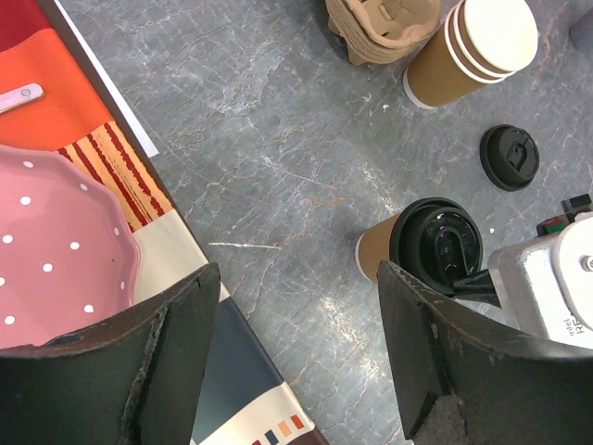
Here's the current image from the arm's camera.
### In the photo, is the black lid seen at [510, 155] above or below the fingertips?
In the photo, the black lid seen at [510, 155] is above the fingertips.

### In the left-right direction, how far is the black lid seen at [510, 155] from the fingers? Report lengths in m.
Roughly 0.263 metres to the right for the black lid seen at [510, 155].

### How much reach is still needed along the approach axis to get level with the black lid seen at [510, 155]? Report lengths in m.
It's 0.273 metres.

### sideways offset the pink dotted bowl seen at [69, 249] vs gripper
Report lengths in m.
Looks like 0.185 metres to the left.

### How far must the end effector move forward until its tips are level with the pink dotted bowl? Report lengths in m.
0.088 metres along the approach axis.

